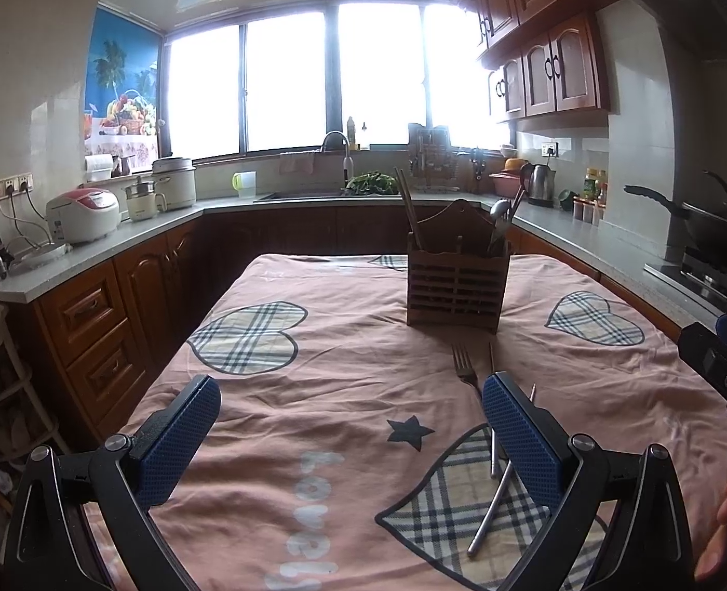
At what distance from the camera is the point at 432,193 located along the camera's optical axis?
1663mm

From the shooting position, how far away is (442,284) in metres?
0.450

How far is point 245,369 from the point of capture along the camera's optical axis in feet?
1.199

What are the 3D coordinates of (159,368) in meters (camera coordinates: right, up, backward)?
(-0.855, -0.319, -1.130)

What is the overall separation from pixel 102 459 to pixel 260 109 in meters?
2.451

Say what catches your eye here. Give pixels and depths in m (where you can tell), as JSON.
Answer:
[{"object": "metal fork", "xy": [465, 364], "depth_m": 0.383}, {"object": "sink", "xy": [307, 195]}, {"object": "slatted wooden utensil holder", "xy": [456, 283], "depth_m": 0.443}]

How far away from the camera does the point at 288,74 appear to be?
1.857 m

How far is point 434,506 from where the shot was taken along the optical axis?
0.692 feet

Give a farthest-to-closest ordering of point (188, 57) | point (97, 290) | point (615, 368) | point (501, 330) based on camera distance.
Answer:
point (188, 57)
point (97, 290)
point (501, 330)
point (615, 368)

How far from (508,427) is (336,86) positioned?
2.350 m

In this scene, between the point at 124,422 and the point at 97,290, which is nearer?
the point at 97,290

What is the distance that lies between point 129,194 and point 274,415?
153.2cm

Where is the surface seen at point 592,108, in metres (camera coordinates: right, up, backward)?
(0.868, 0.677, -0.809)

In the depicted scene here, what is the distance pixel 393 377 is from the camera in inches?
14.51

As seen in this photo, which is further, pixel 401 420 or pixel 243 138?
pixel 243 138

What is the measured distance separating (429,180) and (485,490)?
182.0cm

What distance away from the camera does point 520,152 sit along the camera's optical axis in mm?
1942

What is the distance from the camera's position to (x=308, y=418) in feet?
0.978
